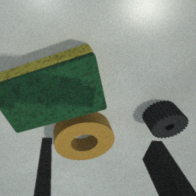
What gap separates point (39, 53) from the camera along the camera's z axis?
14.7 centimetres

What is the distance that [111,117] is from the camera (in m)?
0.226

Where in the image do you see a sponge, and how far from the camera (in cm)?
(49, 89), 14.6 cm

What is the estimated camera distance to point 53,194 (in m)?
0.329

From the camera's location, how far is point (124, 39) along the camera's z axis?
0.162 meters

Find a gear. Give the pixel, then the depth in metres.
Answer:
(163, 118), 0.211 metres
